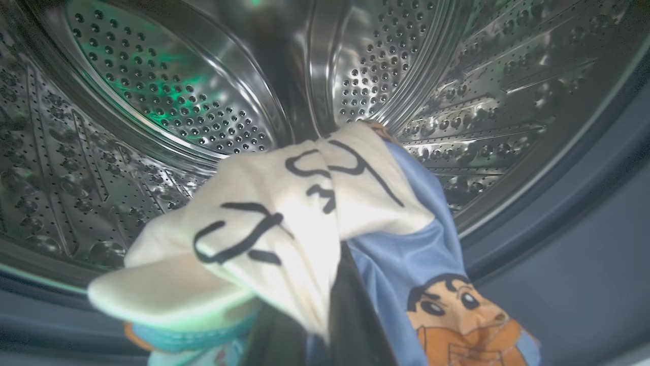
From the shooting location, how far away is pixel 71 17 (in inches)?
9.12

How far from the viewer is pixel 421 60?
1.027ft

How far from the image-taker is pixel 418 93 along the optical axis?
0.333 metres

